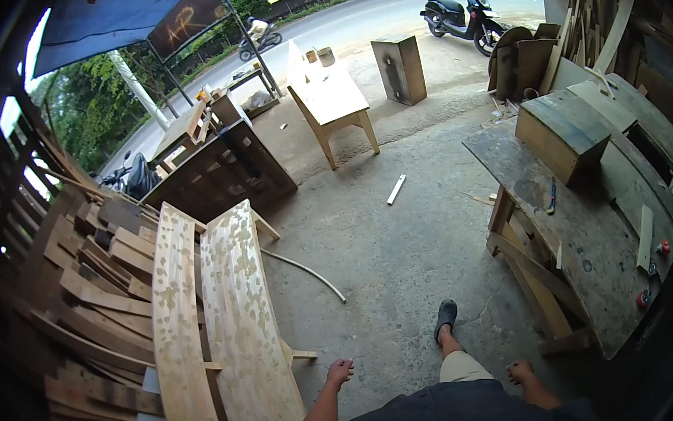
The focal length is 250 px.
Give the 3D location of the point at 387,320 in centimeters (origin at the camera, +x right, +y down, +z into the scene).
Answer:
(29.1, 63.3, 131.2)

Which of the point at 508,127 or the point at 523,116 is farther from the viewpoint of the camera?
the point at 508,127

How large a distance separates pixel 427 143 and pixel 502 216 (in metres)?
1.089

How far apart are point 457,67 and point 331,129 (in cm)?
218.7

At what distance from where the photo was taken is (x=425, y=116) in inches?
81.55

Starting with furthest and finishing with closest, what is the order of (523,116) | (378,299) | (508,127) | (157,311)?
(378,299) > (157,311) > (508,127) > (523,116)

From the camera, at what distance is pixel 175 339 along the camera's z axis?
0.854m

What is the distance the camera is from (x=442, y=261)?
54.70 inches

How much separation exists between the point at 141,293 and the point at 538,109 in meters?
2.216

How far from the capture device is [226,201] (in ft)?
6.540

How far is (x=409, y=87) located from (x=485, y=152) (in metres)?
1.679

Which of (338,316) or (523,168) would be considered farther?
(338,316)

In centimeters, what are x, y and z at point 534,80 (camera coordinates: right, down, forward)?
(193.1, -128.3, 160.4)

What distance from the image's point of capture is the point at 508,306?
109.1 centimetres

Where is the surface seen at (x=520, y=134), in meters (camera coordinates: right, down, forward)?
(0.677, -0.281, 0.702)

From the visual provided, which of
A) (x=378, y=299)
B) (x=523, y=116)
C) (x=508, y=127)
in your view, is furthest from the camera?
(x=378, y=299)

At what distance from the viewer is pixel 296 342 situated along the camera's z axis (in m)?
1.391

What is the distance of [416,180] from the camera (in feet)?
5.742

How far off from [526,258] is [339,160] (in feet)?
5.441

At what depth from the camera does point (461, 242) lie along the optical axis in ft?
4.593

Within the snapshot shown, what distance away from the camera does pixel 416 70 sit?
80.14 inches

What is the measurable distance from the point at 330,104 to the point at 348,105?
15.1 cm

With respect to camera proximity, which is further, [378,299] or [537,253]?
[378,299]
